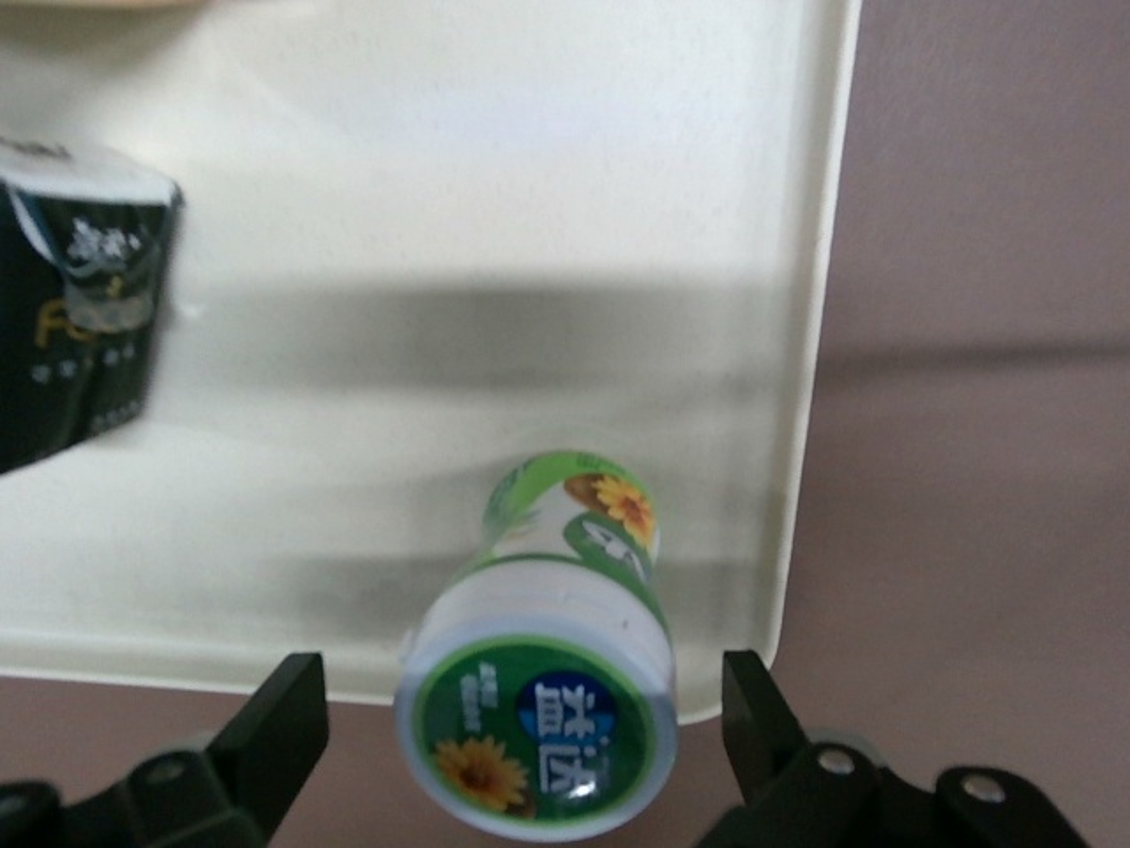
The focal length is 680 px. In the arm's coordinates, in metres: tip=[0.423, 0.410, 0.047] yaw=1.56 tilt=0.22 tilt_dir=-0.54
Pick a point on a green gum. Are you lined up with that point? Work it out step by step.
Green gum: at (539, 691)
Where the gripper would land: (530, 658)
Offset right in the picture ≈ 0.008 m
Offset up in the picture ≈ 0.015 m (measured parallel to the ground, though from here the point appears below the landing spot)
Picture right, in the arm's axes = (cos(yaw), sin(yaw)) = (cos(1.56), sin(1.56)) = (0.011, 1.000)
Picture up, in the arm's axes = (-sin(yaw), cos(yaw)) = (-1.000, 0.011)
Move = offset right · picture right + offset up · picture up = 0.008 · (0.011, 1.000) + 0.015 · (-1.000, 0.011) = (-0.015, 0.008) m
Goal = tip + move = (0.423, 0.410) + (-0.015, 0.008) = (0.408, 0.418) m
Distance to move = √((-0.015)² + 0.008²) = 0.017 m
Lined up (within 0.02 m)? 0.017 < 0.02, so yes
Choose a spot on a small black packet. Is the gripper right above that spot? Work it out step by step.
Small black packet: at (78, 301)
Where the gripper would land: (530, 658)
Offset right in the picture ≈ -0.106 m
Offset up in the picture ≈ 0.079 m
Picture right, in the arm's axes = (cos(yaw), sin(yaw)) = (cos(1.56), sin(1.56)) = (0.011, 1.000)
Picture up, in the arm's axes = (-sin(yaw), cos(yaw)) = (-1.000, 0.011)
Move = offset right · picture right + offset up · picture up = -0.106 · (0.011, 1.000) + 0.079 · (-1.000, 0.011) = (-0.080, -0.105) m
Goal = tip + move = (0.423, 0.410) + (-0.080, -0.105) = (0.343, 0.305) m
Distance to move = √((-0.080)² + (-0.105)²) = 0.132 m
Lined up (within 0.02 m)? 0.132 ≥ 0.02, so no
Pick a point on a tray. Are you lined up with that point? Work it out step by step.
Tray: at (442, 212)
Where the gripper would land: (530, 658)
Offset right in the picture ≈ -0.029 m
Offset up in the picture ≈ 0.097 m
Picture right, in the arm's axes = (cos(yaw), sin(yaw)) = (cos(1.56), sin(1.56)) = (0.011, 1.000)
Picture up, in the arm's axes = (-sin(yaw), cos(yaw)) = (-1.000, 0.011)
Move = offset right · picture right + offset up · picture up = -0.029 · (0.011, 1.000) + 0.097 · (-1.000, 0.011) = (-0.097, -0.028) m
Goal = tip + move = (0.423, 0.410) + (-0.097, -0.028) = (0.326, 0.382) m
Distance to move = √((-0.097)² + (-0.028)²) = 0.101 m
Lined up (within 0.02 m)? 0.101 ≥ 0.02, so no
